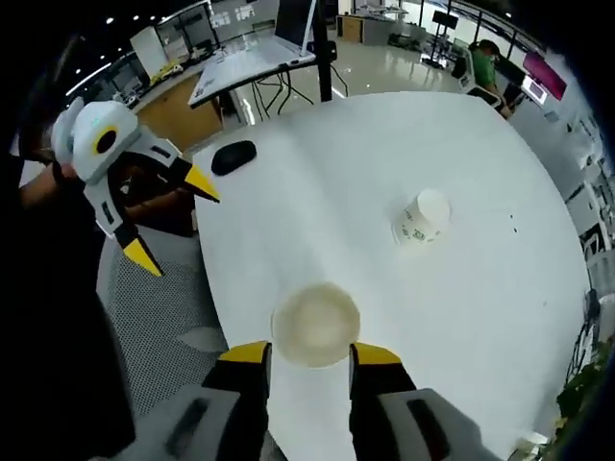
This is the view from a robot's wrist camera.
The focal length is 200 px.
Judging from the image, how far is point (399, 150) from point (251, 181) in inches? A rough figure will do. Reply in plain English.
Between point (399, 150) and point (251, 181), the distance is 12 inches.

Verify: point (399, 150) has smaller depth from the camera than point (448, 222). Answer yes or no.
No

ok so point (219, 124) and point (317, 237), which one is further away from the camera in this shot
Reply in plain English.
Of point (219, 124) and point (317, 237), the camera is farther from point (219, 124).

